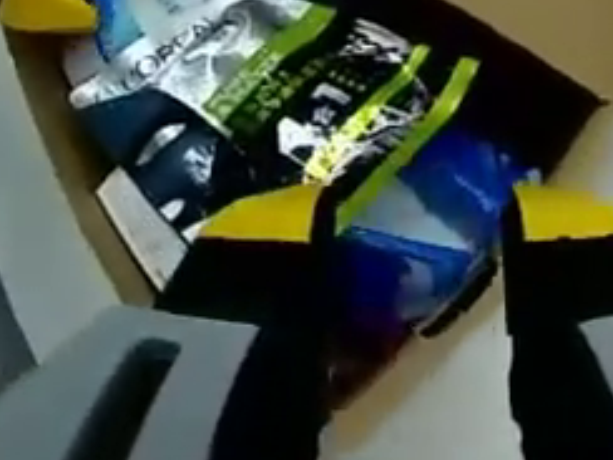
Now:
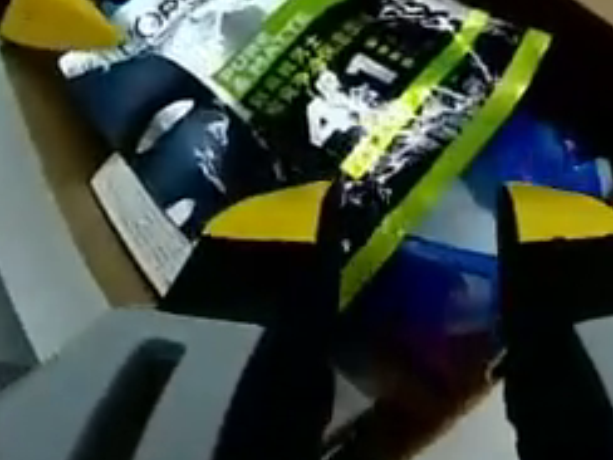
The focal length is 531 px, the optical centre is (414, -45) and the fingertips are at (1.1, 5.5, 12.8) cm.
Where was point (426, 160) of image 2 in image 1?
[373, 163]
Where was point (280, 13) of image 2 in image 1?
[258, 55]
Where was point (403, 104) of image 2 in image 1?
[356, 120]
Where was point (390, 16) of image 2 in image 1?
[349, 53]
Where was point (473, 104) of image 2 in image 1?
[414, 119]
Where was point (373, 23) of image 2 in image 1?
[334, 59]
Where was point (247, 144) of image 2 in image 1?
[230, 155]
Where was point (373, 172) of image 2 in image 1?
[329, 173]
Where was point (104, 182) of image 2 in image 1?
[108, 192]
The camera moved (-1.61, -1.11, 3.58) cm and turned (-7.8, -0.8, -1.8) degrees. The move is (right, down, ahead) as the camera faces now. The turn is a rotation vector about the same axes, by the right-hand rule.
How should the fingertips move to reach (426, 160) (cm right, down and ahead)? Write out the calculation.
In image 1: (373, 163)
Lens distortion: small
Without the rotation = (373, 163) rotated by (7.8, 0.8, 1.8) degrees = (377, 82)
Disparity in y = 82 - 160 = -78 px
Pixels from centre = 82 - (-45) = 127 px
Depth = (focal length * move down - pixels from centre * move ahead) / disparity = (531 * (-1.11) - 127 * 3.58) / (-78) = (-589.41 - 454.66) / (-78) = -1044.07 / (-78) = 13.4 cm
Right of the camera: about 0.3 cm
Down from the camera: about 5.4 cm
Offset = (right, down, depth) - fingertips = (0.3, 5.4, 13.4) - (1.1, 5.5, 12.8) = (-0.8, -0.1, 0.6) cm
Between the fingers? maybe
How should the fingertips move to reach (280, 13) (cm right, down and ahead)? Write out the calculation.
In image 1: (258, 55)
Lens distortion: small
Without the rotation = (258, 55) rotated by (7.8, 0.8, 1.8) degrees = (266, -23)
Disparity in y = -23 - 13 = -36 px
Pixels from centre = -23 - (-45) = 22 px
Depth = (focal length * move down - pixels from centre * move ahead) / disparity = (531 * (-1.11) - 22 * 3.58) / (-36) = (-589.41 - 78.76) / (-36) = -668.17 / (-36) = 18.6 cm
Right of the camera = (x - centre x) * depth / focal length = (280 - 414) * 18.6 / 531 = -4.7 cm
Down from the camera = (y - centre y) * depth / focal length = (13 - (-45)) * 18.6 / 531 = 2.0 cm
Offset = (right, down, depth) - fingertips = (-4.7, 2.0, 18.6) - (1.1, 5.5, 12.8) = (-5.8, -3.5, 5.8) cm
Between the fingers? no
